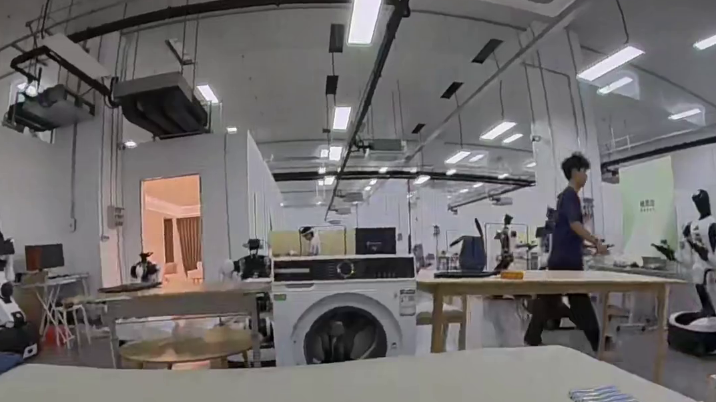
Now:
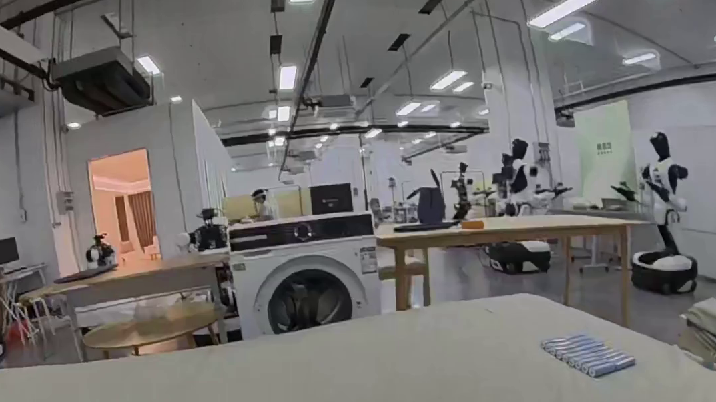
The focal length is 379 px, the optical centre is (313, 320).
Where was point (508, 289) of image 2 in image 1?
[543, 342]
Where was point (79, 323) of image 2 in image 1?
[116, 335]
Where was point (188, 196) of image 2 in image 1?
[236, 225]
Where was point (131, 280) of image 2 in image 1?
[173, 298]
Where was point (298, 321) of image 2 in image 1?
[332, 356]
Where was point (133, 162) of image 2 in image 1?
[185, 186]
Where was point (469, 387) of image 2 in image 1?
out of view
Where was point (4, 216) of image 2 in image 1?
[54, 222]
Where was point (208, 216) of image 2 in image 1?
[254, 246]
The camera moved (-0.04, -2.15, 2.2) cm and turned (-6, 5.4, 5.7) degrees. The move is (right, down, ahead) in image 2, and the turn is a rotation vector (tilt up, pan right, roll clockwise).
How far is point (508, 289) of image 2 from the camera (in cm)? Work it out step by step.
In image 1: (543, 342)
Lens distortion: too large to triangulate
Depth by eye ≈ 350.2 cm
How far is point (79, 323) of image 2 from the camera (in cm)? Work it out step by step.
In image 1: (116, 335)
Lens distortion: too large to triangulate
Depth by eye ≈ 167.0 cm
